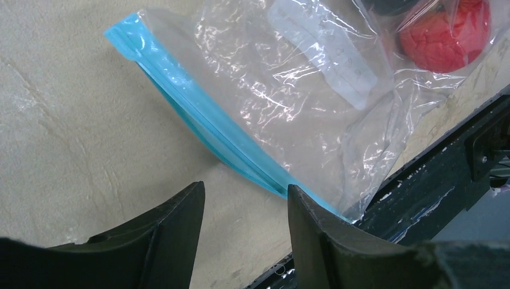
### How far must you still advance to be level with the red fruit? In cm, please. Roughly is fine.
Roughly 13 centimeters.

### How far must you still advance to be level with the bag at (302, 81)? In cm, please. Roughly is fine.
Roughly 10 centimeters.

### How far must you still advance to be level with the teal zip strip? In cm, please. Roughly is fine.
Roughly 3 centimeters.

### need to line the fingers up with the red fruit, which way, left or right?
Right.

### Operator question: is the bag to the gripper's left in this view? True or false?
False.

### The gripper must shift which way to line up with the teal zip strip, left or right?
Left.

